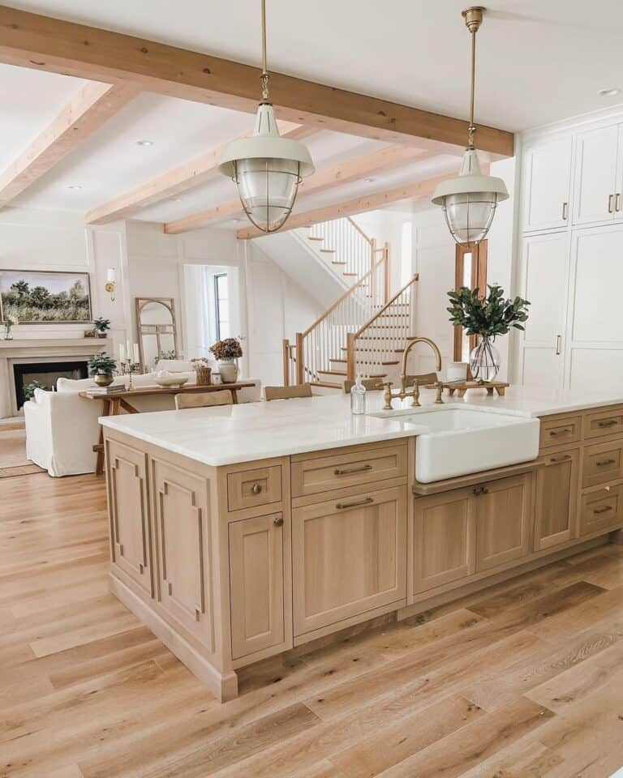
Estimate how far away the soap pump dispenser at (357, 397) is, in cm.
296.1
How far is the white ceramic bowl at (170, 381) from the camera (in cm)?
580.5
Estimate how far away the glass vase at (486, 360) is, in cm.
368.2
